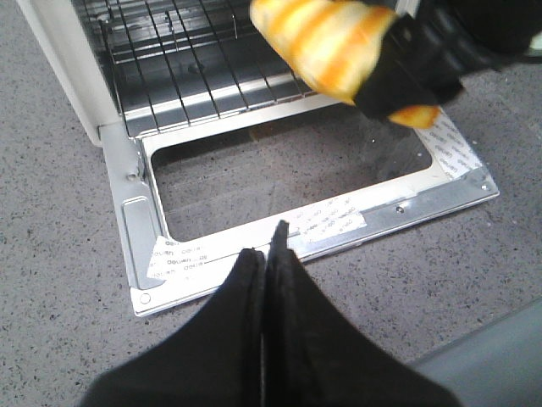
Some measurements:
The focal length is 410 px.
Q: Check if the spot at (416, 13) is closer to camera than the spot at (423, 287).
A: yes
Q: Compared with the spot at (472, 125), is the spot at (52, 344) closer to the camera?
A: yes
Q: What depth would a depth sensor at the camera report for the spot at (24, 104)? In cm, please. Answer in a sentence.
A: I'd estimate 41.4cm.
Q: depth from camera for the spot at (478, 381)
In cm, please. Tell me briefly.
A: Approximately 28.4cm.
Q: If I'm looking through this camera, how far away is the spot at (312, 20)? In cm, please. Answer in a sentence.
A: That's 27.3cm.
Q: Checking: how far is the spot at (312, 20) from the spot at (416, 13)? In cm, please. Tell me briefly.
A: Roughly 8.0cm in a straight line.
